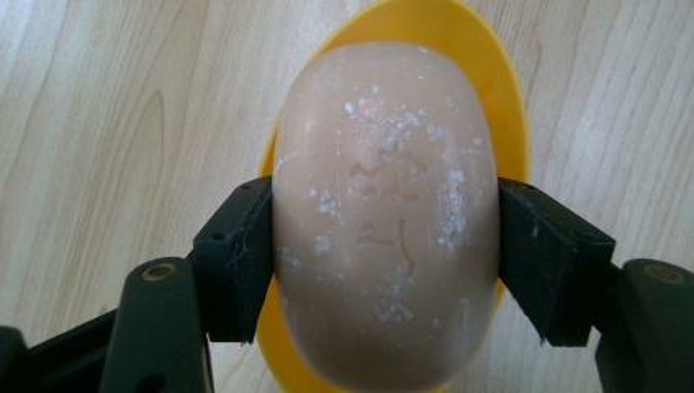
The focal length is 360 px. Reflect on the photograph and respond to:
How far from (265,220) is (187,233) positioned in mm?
93

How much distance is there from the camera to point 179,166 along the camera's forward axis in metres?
0.16

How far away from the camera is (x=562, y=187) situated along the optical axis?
0.15 metres

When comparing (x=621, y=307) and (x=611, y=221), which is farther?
(x=611, y=221)

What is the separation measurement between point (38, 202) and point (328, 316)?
6.38 inches

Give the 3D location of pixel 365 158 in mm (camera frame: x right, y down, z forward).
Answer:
(4, -8, 69)

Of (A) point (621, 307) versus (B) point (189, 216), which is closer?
(A) point (621, 307)

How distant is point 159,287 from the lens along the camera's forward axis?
0.208ft

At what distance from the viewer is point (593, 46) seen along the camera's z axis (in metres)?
0.16

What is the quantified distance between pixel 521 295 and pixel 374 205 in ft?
0.13

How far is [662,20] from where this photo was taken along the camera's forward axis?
0.16m

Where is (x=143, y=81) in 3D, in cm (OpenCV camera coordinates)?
(-9.1, -5.2, 15.8)

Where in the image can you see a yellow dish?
(483, 74)

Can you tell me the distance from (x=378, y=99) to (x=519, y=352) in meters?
0.14

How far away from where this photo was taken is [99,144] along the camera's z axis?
0.518 feet

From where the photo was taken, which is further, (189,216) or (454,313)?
(189,216)

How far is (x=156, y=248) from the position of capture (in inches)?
6.18

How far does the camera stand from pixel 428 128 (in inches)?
2.79
